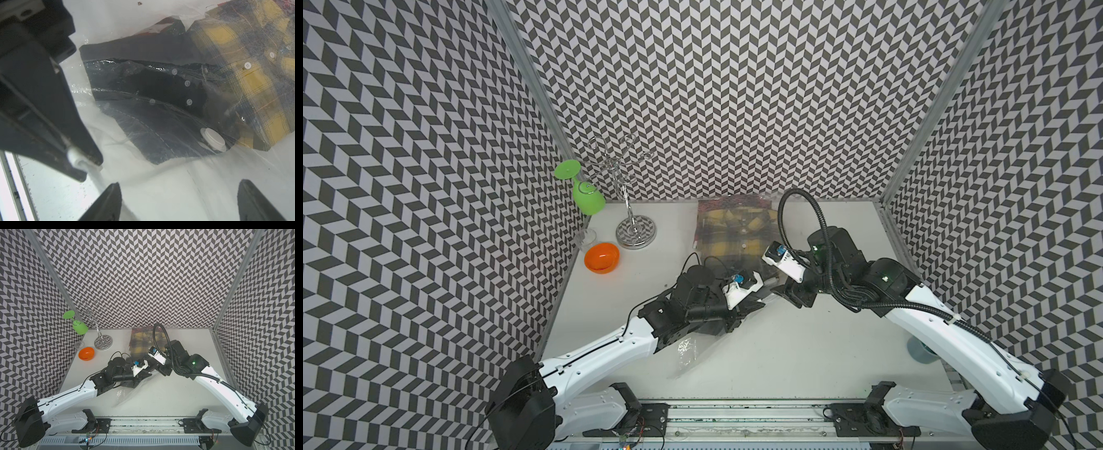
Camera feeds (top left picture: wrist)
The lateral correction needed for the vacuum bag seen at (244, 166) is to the right.
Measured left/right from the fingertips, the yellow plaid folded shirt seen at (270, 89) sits 8.2 inches right.
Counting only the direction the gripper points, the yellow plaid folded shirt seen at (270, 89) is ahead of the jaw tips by 9.3 inches.
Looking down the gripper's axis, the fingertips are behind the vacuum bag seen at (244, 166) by 7.7 inches.
